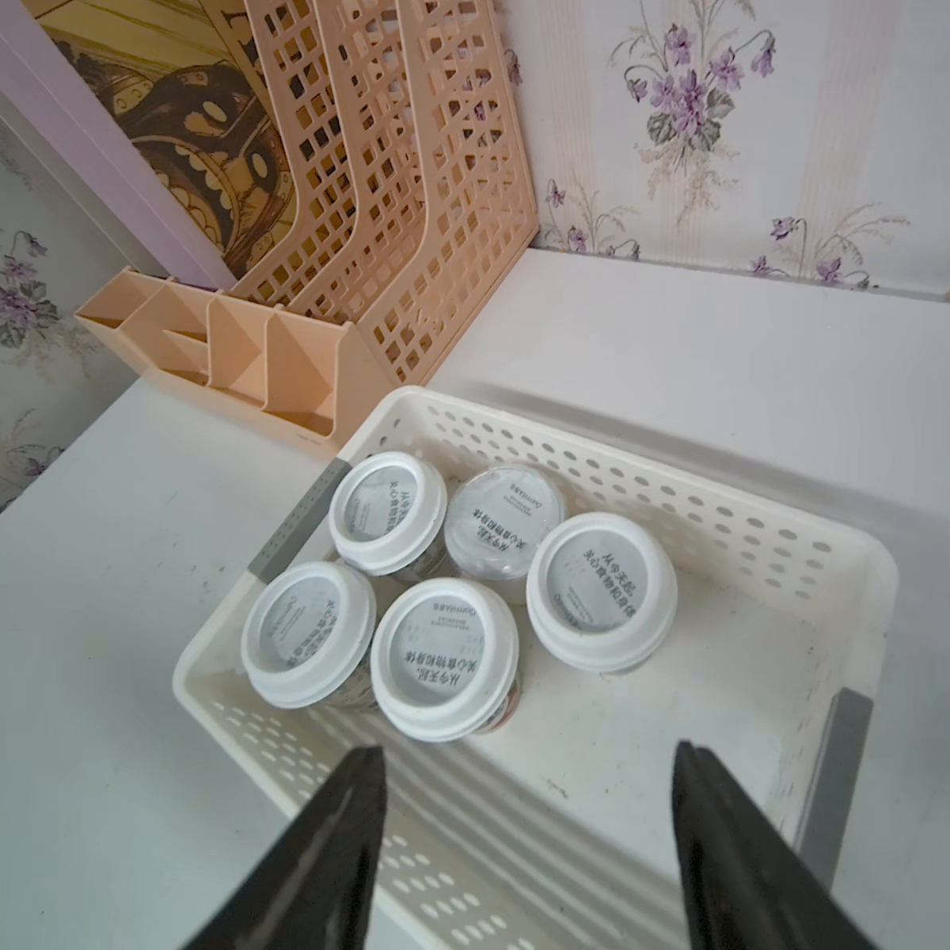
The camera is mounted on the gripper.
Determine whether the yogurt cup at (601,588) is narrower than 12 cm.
Yes.
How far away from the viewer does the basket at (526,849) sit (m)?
0.267 m.
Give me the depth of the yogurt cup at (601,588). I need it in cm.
25.5 cm.
